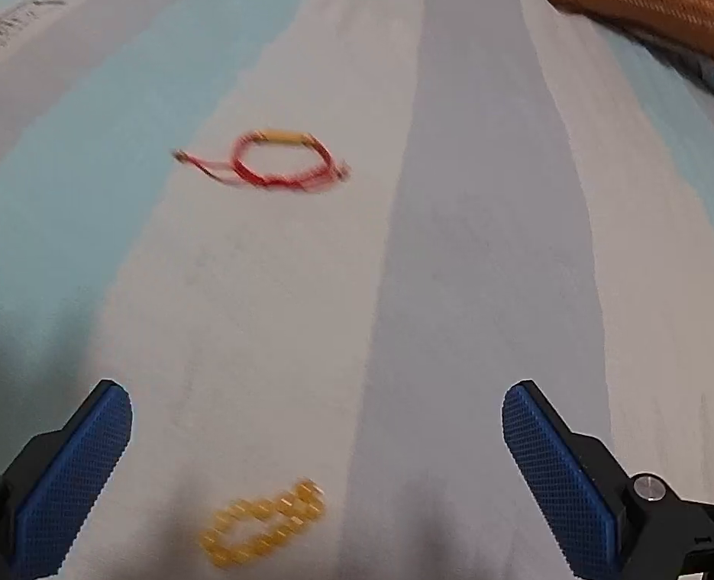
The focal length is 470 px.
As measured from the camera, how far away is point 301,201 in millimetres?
291

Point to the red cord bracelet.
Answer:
(272, 162)

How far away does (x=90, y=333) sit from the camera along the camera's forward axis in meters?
0.225

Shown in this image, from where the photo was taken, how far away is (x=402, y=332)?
253 mm

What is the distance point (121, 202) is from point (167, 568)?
219mm

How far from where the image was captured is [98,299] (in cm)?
23.6

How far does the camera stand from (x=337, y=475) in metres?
0.210

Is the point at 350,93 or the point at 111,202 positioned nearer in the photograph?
the point at 111,202

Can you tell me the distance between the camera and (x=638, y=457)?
228 millimetres

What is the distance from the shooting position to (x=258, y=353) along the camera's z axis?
0.235m

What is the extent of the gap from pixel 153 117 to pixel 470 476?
0.329 meters

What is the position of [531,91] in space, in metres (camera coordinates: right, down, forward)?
(0.183, -0.200, 0.429)

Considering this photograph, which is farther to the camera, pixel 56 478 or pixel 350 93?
pixel 350 93

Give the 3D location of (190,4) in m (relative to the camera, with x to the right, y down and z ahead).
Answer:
(-0.193, -0.336, 0.456)

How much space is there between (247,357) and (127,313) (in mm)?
72

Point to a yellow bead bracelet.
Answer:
[264, 525]

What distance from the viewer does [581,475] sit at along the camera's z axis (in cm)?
7.7

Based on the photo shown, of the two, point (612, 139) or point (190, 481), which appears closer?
point (190, 481)

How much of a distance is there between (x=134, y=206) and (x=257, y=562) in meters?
0.220
